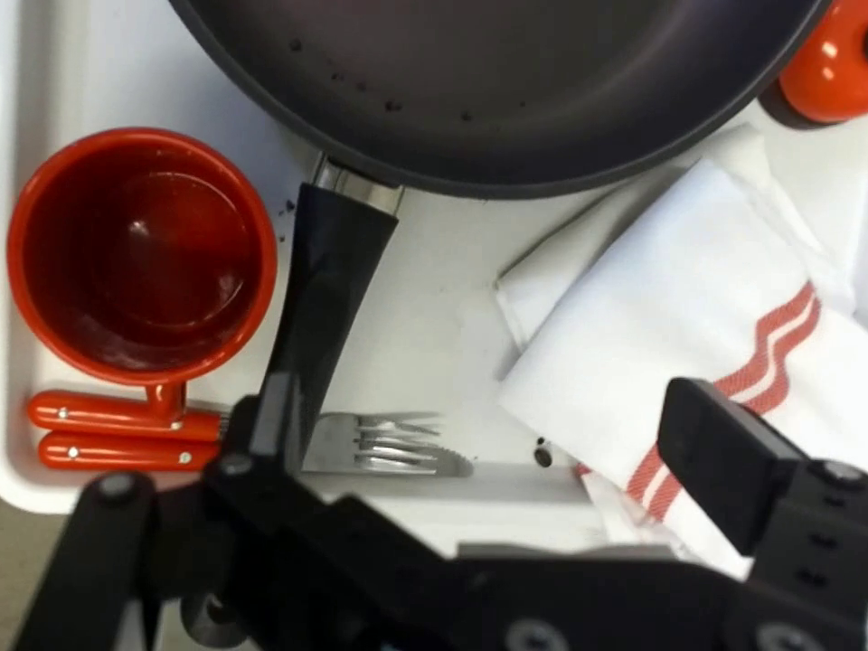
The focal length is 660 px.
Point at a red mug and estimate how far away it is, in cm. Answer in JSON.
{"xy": [140, 238], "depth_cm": 31.0}
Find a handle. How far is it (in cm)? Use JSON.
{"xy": [72, 450], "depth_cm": 30.6}
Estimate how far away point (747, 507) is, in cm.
12.9
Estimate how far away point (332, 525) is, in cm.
9.3
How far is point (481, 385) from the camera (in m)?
0.347
